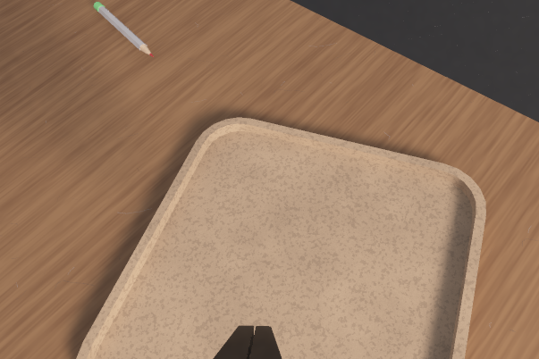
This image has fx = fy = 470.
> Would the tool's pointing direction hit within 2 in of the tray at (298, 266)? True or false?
true
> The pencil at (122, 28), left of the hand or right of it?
left
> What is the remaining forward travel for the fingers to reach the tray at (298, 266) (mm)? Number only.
103
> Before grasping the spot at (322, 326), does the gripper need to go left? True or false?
false
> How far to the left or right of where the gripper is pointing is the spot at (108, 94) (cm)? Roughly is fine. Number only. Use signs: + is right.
-13
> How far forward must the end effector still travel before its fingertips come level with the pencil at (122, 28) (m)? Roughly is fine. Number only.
0.23
